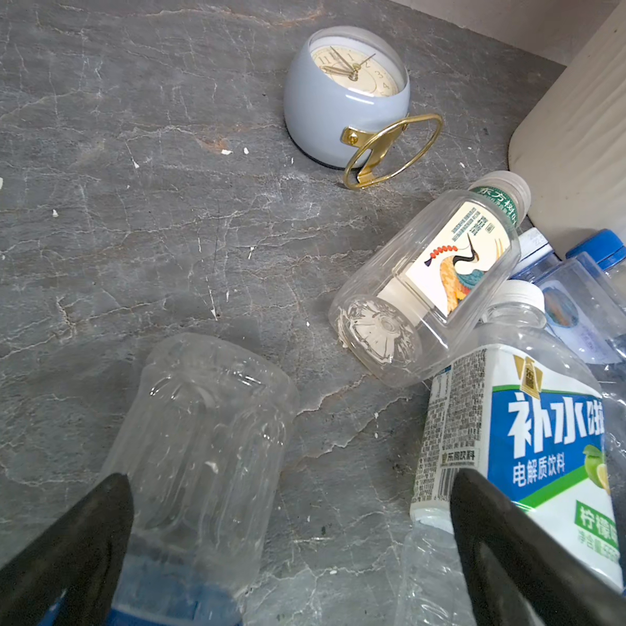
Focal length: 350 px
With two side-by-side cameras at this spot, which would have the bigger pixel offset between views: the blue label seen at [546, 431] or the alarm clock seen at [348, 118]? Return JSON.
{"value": "the blue label"}
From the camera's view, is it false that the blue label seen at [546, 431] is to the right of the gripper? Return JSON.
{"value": "no"}
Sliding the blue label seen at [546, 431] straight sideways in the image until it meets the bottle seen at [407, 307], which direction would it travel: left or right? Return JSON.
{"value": "left"}
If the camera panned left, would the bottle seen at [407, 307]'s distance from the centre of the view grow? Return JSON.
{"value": "yes"}
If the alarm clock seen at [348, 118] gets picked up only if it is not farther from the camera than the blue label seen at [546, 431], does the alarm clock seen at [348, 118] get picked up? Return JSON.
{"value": "no"}
